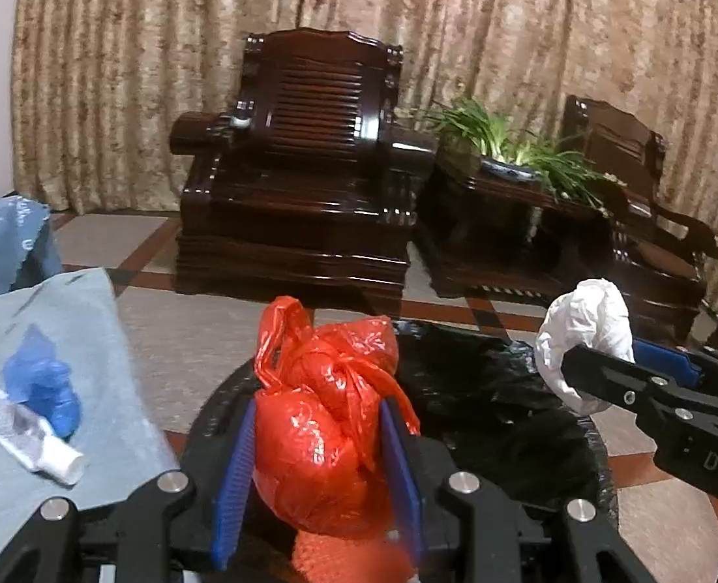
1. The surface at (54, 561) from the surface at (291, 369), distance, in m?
Approximately 0.09 meters.
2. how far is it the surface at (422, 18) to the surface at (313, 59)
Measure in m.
Approximately 0.59 meters.
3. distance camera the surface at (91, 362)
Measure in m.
Approximately 0.32 meters.
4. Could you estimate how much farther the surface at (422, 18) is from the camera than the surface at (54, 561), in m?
Approximately 1.55 meters.
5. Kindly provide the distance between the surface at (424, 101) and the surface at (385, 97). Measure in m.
Approximately 0.25 meters.
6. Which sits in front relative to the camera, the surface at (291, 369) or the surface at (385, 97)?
The surface at (291, 369).
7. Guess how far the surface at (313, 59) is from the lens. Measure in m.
Approximately 1.57 meters.
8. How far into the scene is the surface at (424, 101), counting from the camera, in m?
Approximately 1.74 meters.
